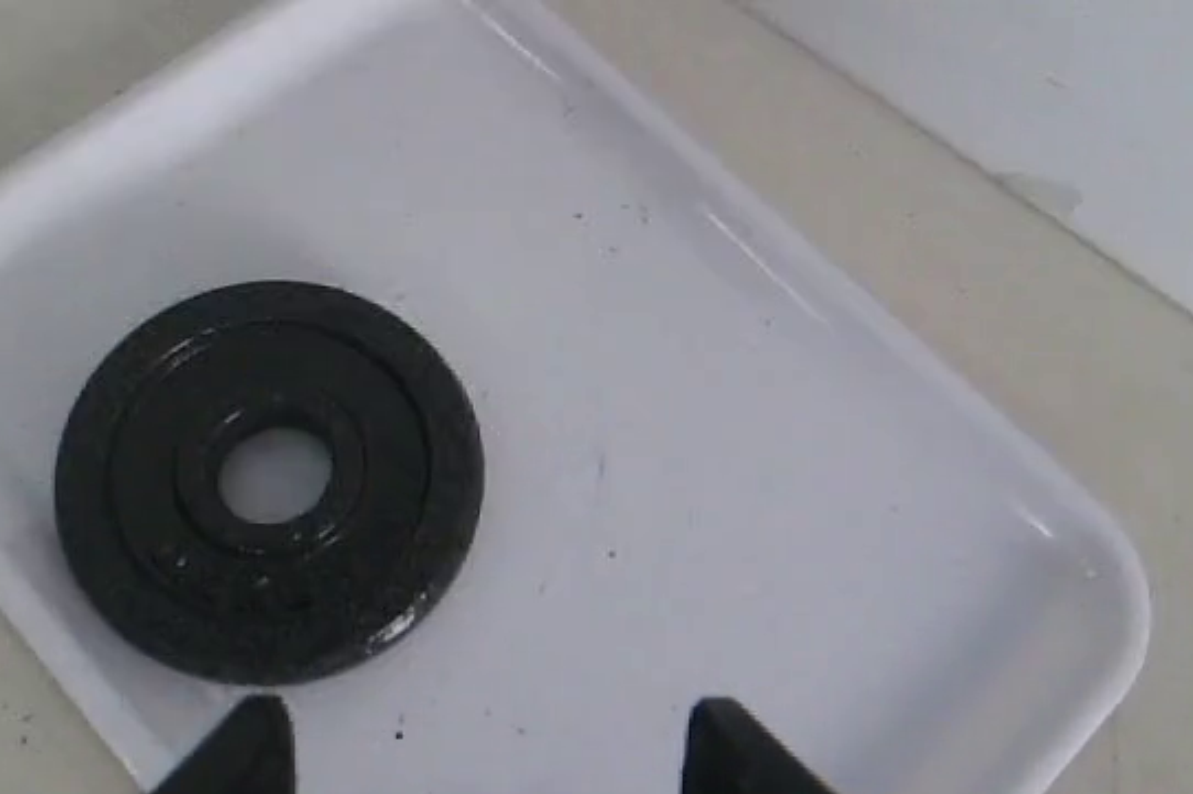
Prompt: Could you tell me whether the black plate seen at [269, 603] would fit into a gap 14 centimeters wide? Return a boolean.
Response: true

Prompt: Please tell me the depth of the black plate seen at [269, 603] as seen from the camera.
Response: 9.1 inches

